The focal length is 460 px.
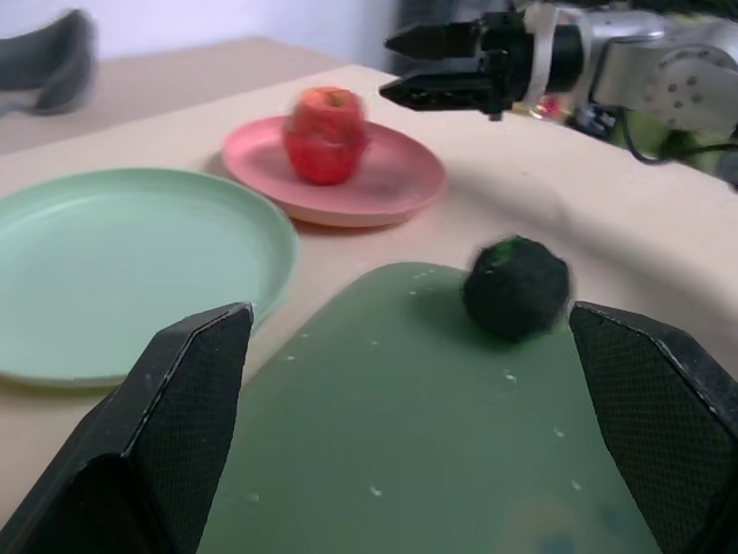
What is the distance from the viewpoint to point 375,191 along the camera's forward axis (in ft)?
1.29

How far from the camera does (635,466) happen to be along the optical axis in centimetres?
7.8

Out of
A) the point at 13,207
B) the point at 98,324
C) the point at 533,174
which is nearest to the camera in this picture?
the point at 98,324

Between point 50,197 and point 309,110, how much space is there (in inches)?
7.50

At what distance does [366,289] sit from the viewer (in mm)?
288

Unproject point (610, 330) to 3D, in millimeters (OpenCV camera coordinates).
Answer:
(46, 10, 84)

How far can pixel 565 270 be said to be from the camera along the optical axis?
10.07 inches

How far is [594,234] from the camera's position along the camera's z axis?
1.301 feet

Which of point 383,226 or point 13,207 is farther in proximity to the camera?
point 383,226

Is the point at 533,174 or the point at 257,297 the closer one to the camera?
the point at 257,297

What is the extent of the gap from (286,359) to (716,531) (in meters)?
0.20

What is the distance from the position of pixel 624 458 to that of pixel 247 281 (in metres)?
0.23

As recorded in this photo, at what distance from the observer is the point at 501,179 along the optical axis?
46.1 cm

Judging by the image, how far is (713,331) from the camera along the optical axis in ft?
1.02

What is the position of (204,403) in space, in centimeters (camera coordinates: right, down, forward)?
(-2.7, 2.1, 7.5)

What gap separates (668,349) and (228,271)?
24.9 centimetres

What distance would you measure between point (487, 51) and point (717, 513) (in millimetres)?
322

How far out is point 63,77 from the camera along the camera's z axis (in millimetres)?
429

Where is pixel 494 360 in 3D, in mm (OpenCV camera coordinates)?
(71, 46, 253)

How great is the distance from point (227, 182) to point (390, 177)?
0.15 m

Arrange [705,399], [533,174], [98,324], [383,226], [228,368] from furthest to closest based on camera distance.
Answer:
[533,174]
[383,226]
[98,324]
[228,368]
[705,399]

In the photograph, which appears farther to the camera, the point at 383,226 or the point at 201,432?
the point at 383,226

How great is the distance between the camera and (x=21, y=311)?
0.758 feet
